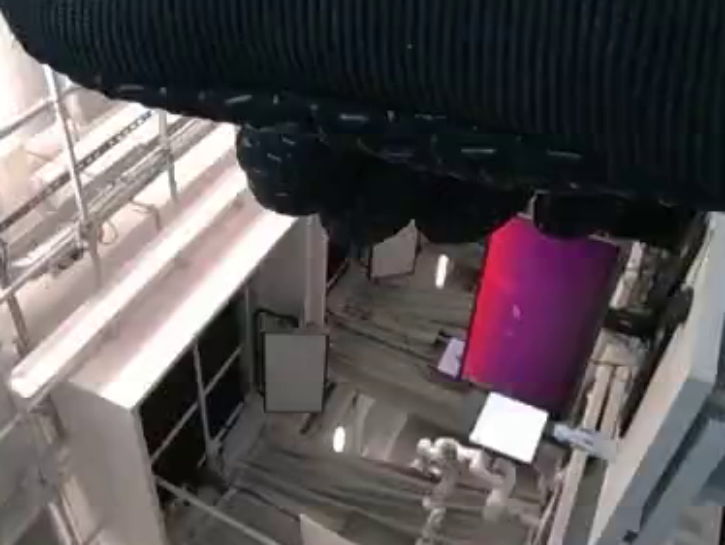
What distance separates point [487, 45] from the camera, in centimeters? 6.9 centimeters
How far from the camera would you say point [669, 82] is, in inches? 2.5 inches
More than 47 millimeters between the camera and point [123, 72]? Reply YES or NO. YES
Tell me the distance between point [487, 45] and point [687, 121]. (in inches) 0.7 inches
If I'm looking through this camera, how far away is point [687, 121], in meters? 0.065 meters
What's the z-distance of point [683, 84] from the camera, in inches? 2.5 inches
